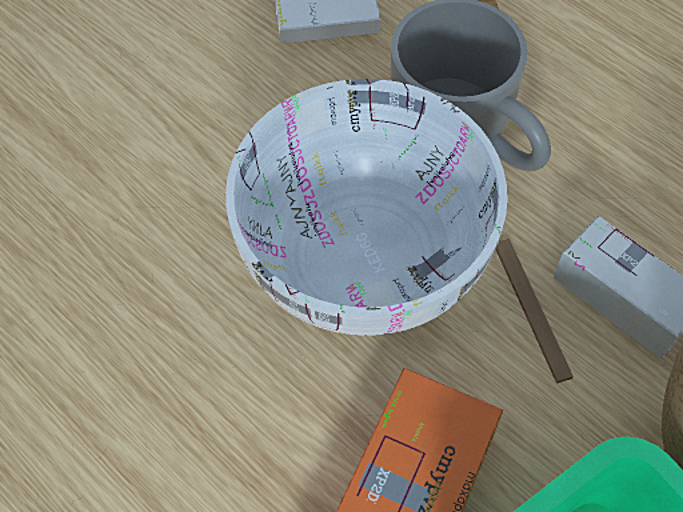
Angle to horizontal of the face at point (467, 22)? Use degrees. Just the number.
89
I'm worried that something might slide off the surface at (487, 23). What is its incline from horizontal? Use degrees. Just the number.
90
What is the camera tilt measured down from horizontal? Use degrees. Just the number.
61
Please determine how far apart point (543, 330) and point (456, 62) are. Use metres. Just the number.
0.173
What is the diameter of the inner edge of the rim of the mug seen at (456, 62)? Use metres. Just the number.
0.066
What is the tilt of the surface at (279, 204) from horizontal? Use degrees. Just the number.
54
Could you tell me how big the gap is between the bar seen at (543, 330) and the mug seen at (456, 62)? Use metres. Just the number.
0.038
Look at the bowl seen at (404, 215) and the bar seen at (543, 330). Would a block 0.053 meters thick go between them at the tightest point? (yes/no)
No
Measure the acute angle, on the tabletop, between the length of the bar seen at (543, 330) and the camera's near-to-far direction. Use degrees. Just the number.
17
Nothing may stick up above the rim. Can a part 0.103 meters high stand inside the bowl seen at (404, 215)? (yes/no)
No
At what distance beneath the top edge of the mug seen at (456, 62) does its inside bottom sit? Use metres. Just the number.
0.060
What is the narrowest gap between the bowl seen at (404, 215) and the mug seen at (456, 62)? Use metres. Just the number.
0.005
